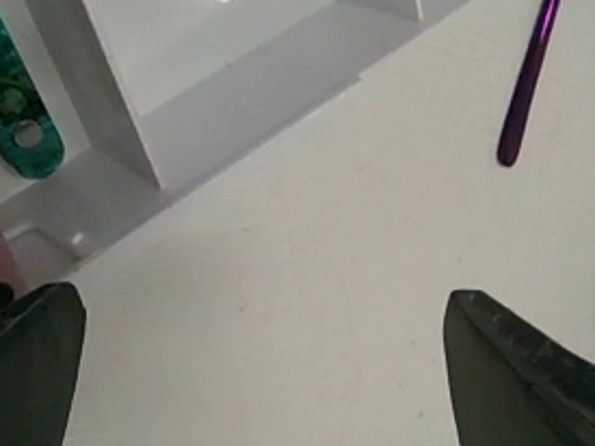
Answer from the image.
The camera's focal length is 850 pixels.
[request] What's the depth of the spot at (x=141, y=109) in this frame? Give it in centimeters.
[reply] 20.5 centimeters.
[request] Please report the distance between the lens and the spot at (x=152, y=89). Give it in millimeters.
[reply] It's roughly 204 millimeters from the lens.
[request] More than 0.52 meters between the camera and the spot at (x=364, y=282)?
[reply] no
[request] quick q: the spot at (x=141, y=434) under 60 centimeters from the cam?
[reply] yes
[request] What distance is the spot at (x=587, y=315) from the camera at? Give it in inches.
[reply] Approximately 15.8 inches.
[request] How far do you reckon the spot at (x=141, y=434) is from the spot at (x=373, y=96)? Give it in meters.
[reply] Approximately 0.122 meters.
